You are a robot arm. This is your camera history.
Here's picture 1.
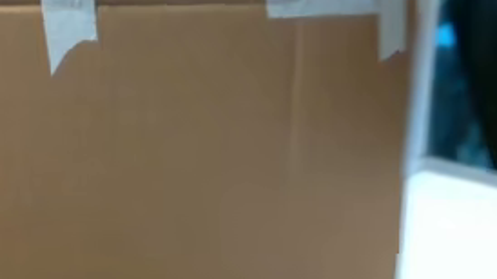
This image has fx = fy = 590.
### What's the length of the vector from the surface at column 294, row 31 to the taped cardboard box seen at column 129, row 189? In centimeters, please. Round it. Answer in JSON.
{"answer_cm": 26}

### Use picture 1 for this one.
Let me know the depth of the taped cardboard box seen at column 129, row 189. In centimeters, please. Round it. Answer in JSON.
{"answer_cm": 57}

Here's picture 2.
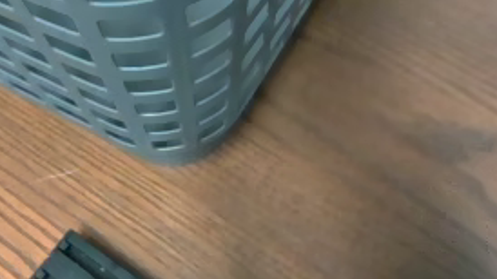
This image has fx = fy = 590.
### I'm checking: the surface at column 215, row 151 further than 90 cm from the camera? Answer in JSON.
{"answer": false}

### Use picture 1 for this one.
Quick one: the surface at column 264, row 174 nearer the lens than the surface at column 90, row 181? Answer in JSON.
{"answer": false}

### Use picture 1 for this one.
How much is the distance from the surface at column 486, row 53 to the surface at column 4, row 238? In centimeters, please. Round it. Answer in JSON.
{"answer_cm": 64}

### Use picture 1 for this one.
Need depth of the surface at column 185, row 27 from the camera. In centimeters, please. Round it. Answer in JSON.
{"answer_cm": 58}

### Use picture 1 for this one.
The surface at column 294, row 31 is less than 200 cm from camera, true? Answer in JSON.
{"answer": true}

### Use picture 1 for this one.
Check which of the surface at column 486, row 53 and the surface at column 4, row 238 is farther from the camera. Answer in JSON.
{"answer": "surface at column 486, row 53"}

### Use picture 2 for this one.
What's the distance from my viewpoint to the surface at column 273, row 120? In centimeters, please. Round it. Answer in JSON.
{"answer_cm": 39}

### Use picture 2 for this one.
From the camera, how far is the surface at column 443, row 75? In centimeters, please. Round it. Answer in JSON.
{"answer_cm": 40}

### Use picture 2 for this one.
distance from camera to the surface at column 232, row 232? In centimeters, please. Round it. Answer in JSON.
{"answer_cm": 35}

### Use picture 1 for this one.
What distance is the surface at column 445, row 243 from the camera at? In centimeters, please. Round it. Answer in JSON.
{"answer_cm": 87}

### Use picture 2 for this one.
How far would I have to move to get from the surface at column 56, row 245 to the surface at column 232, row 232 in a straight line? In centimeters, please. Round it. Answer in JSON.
{"answer_cm": 11}

